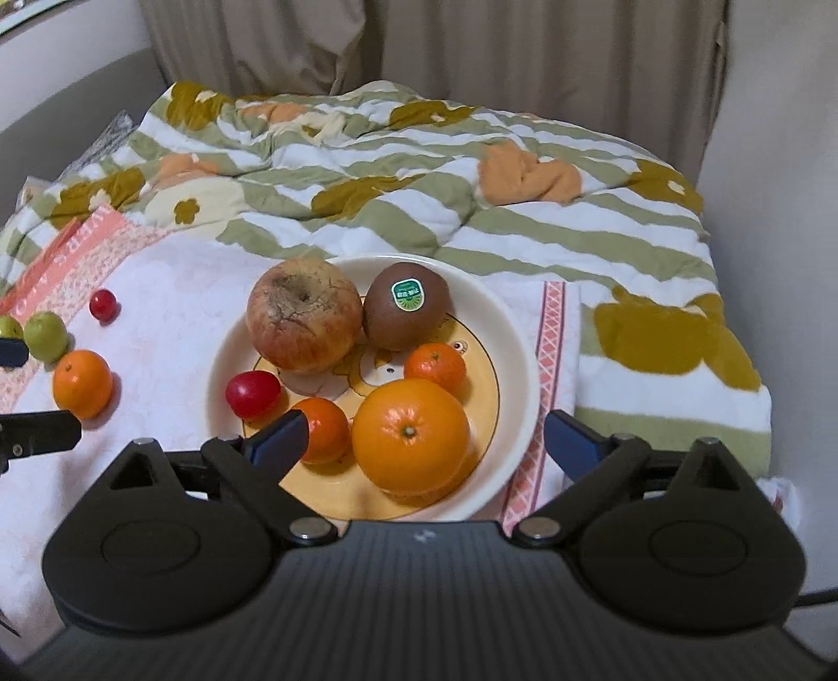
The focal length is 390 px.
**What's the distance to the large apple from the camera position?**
0.210 meters

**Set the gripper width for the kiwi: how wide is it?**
0.049 meters

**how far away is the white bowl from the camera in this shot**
0.257 meters

